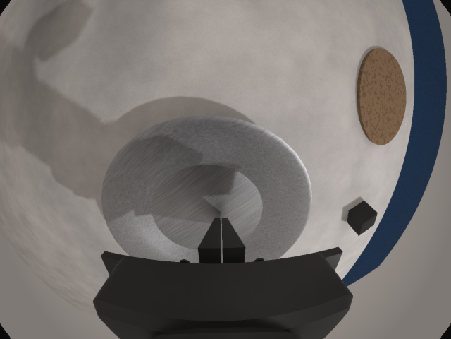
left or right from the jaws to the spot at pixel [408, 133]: right
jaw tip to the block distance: 16.3 centimetres
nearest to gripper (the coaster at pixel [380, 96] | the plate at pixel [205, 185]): the plate
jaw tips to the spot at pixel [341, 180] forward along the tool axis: 1.2 centimetres
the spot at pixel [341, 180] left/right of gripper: right
